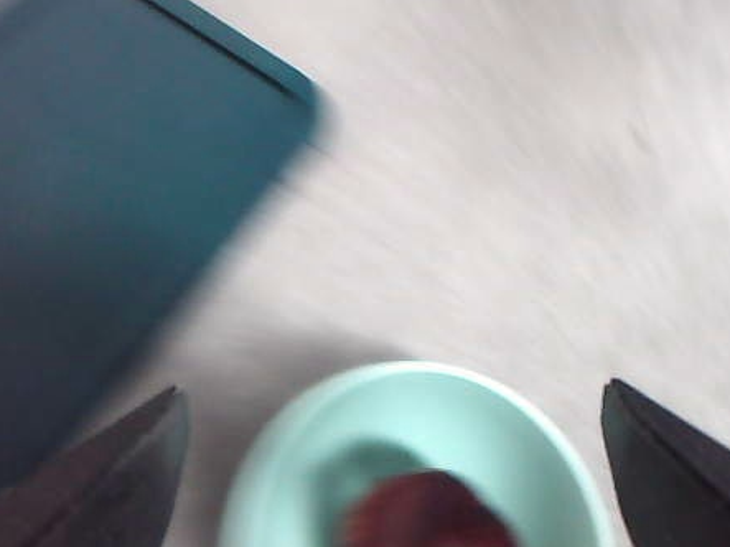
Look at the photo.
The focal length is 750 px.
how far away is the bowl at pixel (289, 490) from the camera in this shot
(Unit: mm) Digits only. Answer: 292
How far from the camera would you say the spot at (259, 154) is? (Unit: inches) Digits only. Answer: 13.5
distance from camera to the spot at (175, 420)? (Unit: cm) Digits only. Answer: 11.9
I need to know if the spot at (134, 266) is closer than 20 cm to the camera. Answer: No.
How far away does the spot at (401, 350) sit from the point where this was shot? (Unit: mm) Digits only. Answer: 321
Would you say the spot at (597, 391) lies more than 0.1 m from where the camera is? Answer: Yes.
